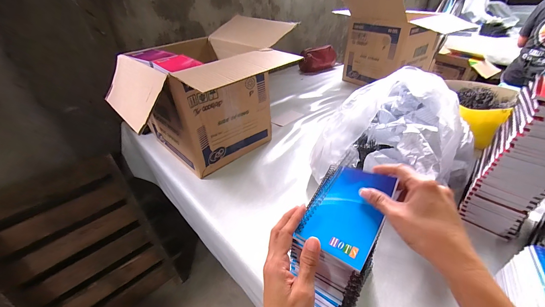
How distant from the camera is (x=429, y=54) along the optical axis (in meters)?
1.025

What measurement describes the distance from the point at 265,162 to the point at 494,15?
2.363m

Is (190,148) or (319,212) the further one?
(190,148)

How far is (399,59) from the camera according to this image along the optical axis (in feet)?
3.126

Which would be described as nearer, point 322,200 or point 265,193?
point 322,200

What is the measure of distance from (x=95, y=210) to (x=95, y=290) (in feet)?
1.105

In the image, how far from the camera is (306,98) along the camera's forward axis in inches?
41.21

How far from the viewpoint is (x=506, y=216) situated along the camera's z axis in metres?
0.443

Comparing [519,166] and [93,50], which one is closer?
[519,166]

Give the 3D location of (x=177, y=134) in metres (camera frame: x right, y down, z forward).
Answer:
(-0.255, -0.050, 0.627)

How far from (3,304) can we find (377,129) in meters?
1.314

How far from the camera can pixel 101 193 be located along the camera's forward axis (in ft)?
3.117

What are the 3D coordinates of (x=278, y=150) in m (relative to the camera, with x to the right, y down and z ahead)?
(0.018, -0.011, 0.733)

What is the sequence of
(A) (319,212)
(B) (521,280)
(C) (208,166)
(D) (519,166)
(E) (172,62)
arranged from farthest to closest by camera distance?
(C) (208,166), (E) (172,62), (D) (519,166), (B) (521,280), (A) (319,212)

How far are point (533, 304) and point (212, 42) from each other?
3.108 ft

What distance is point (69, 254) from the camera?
90.0 centimetres

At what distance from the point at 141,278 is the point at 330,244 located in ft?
3.785

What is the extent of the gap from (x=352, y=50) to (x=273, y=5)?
516 millimetres

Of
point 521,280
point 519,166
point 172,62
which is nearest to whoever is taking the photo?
point 521,280

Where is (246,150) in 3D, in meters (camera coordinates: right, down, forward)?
(-0.080, -0.009, 0.724)

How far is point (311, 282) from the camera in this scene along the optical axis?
0.788 feet

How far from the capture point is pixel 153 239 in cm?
109.4

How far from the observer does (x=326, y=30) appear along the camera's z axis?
156.5 centimetres
